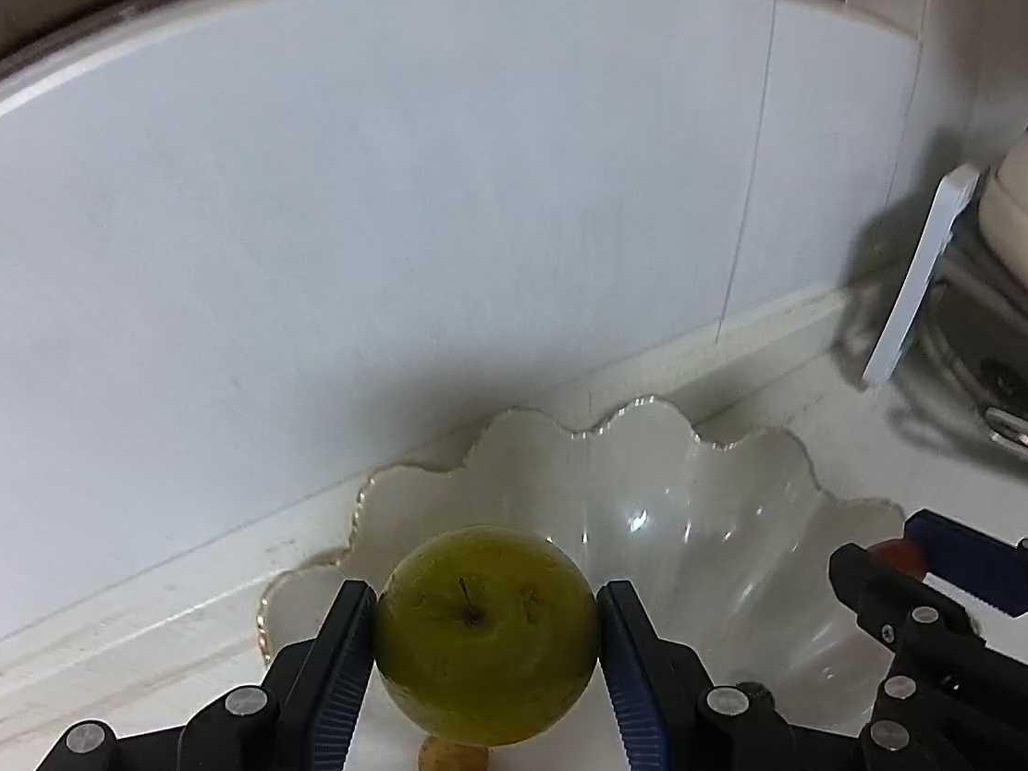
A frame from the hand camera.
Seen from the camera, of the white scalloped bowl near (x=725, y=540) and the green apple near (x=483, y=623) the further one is the white scalloped bowl.
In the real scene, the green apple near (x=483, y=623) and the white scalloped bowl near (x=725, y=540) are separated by 179 mm, point to point.
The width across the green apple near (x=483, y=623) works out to 44 mm.
